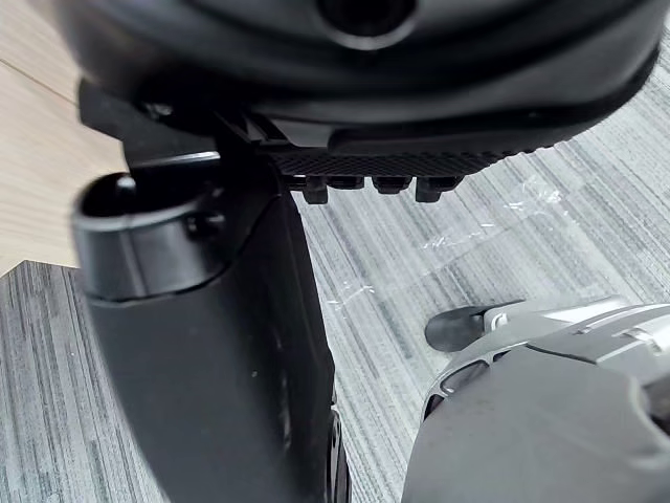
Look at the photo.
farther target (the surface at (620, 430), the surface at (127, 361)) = The surface at (620, 430)
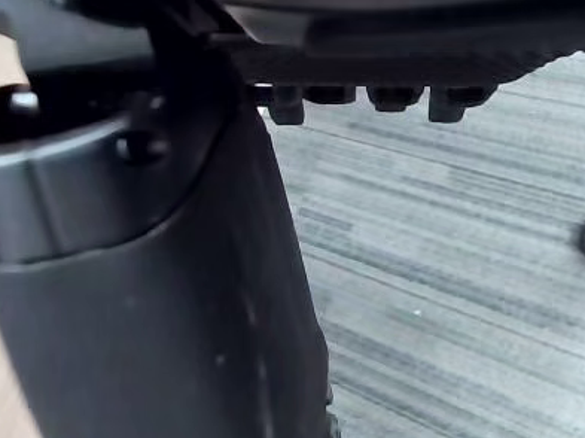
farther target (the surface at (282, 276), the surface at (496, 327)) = The surface at (496, 327)
